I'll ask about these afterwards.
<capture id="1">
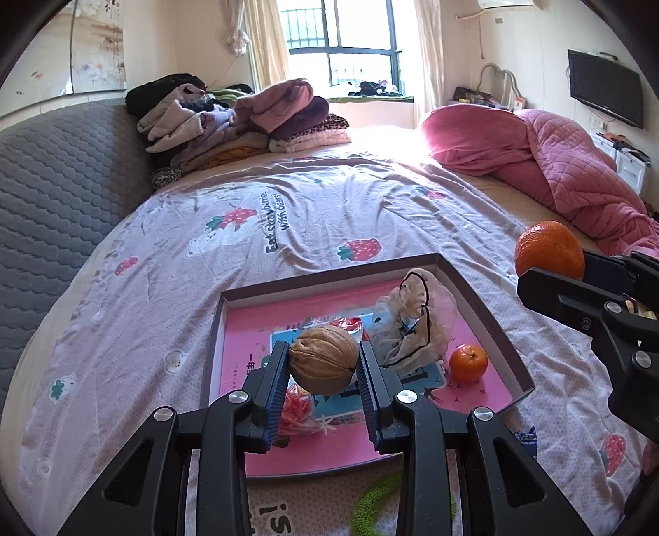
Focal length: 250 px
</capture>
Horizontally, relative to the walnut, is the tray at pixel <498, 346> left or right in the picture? Right.
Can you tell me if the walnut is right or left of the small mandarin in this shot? Left.
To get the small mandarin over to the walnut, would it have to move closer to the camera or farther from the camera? Closer.
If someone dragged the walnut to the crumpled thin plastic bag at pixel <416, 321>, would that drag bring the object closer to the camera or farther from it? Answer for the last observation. Farther.
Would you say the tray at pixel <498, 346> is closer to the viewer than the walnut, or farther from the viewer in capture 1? Farther.
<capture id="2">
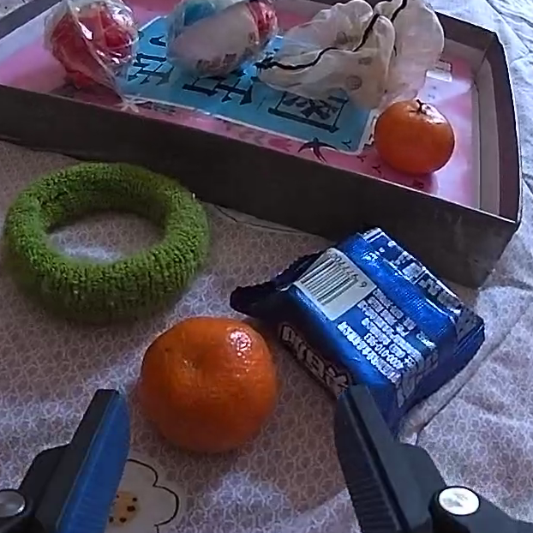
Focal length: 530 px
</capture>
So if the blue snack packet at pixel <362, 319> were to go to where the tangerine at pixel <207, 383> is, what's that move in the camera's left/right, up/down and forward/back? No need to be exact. 47 mm left, 14 mm down, 24 mm back.
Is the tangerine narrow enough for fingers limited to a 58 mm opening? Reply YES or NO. YES.
